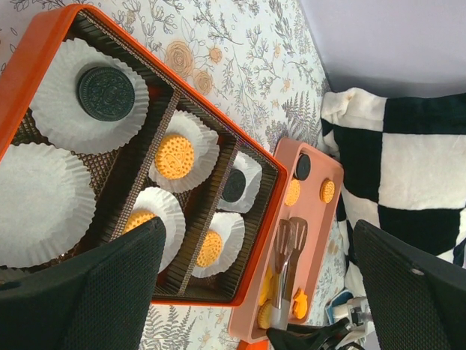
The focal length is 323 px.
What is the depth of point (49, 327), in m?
0.068
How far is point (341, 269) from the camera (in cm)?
90.9
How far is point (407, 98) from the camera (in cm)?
58.3
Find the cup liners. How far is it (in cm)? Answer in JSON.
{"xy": [27, 205], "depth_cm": 24.7}
